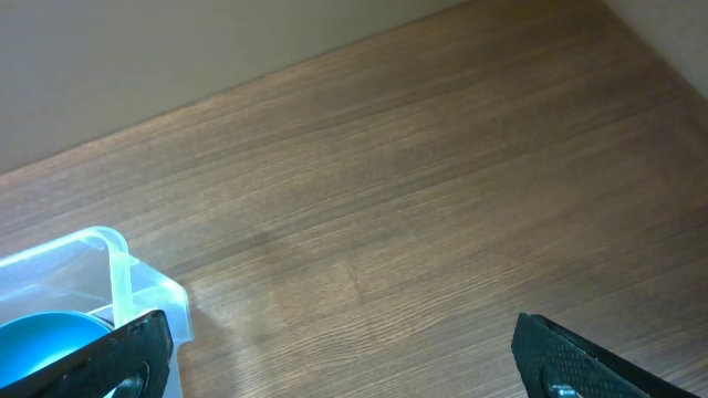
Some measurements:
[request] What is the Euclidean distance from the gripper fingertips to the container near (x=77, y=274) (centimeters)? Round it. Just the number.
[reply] 33
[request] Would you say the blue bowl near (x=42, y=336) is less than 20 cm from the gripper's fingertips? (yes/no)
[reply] no
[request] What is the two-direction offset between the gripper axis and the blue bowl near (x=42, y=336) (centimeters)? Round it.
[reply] left by 29, down by 18
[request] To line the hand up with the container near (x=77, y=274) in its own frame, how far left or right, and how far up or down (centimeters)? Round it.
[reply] left by 24, down by 12
